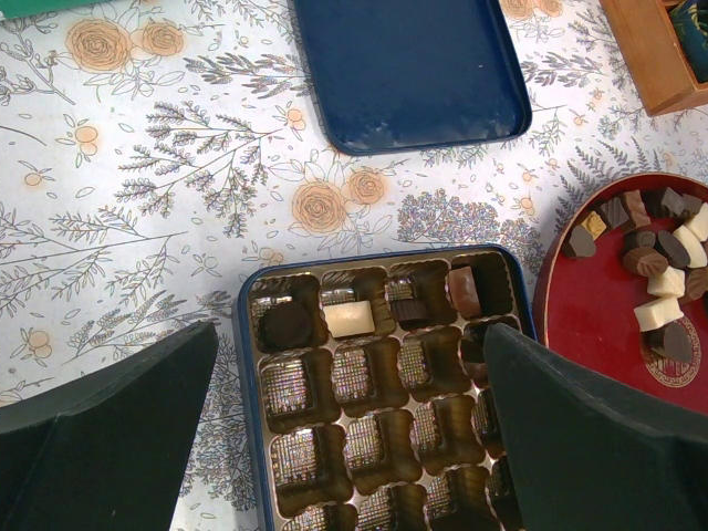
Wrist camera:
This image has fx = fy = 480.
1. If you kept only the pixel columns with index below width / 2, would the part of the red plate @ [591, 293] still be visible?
No
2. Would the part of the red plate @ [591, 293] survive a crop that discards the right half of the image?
No
